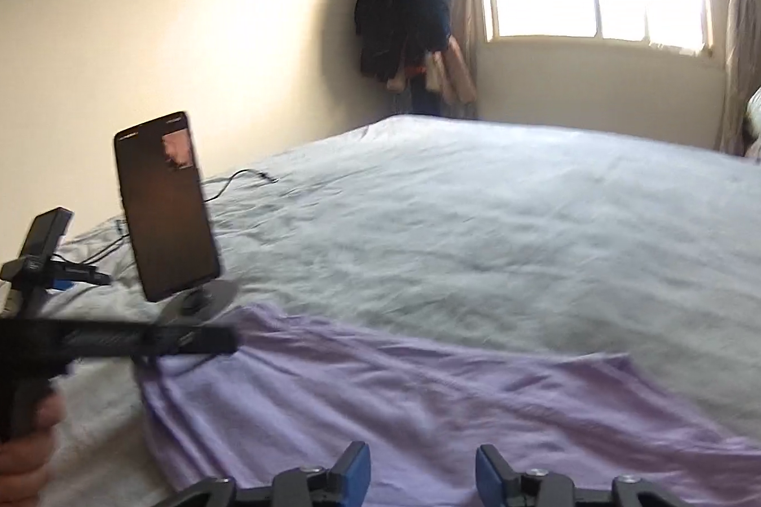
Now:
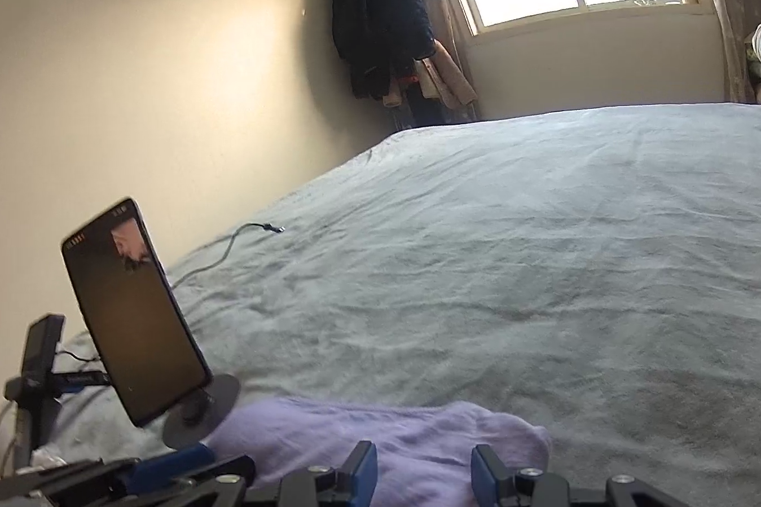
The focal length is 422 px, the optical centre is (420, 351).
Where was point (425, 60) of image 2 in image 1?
[437, 53]
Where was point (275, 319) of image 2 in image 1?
[272, 245]
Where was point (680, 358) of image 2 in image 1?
[599, 311]
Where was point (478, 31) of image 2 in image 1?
[492, 38]
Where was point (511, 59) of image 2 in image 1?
[519, 70]
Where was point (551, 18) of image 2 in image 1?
[566, 41]
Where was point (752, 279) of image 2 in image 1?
[674, 276]
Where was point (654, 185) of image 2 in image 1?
[615, 201]
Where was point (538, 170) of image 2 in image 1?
[518, 171]
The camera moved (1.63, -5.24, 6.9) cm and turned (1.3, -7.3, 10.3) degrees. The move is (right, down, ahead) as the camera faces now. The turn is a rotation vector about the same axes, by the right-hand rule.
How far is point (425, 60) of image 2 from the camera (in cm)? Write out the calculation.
Same point in image 1: (437, 53)
Lens distortion: too large to triangulate
Depth ~ 197.0 cm
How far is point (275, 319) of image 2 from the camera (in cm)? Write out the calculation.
Same point in image 1: (272, 245)
Lens distortion: too large to triangulate
Depth ~ 40.5 cm
